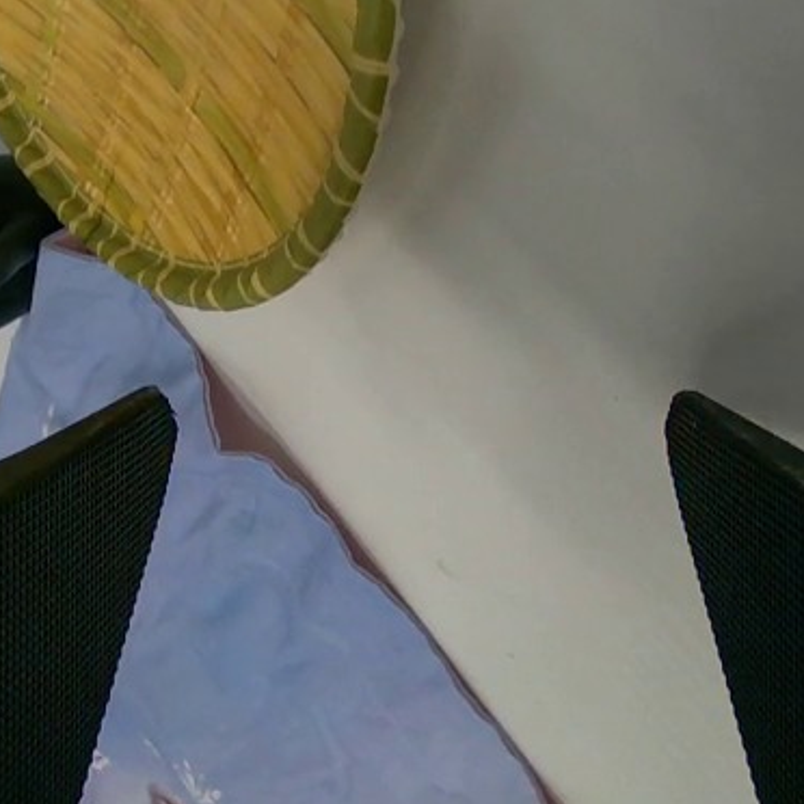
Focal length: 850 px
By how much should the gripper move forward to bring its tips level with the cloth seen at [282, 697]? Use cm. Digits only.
1.0

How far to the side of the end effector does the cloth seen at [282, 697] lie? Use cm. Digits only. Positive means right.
-5.4

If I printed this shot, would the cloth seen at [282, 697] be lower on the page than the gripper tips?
yes

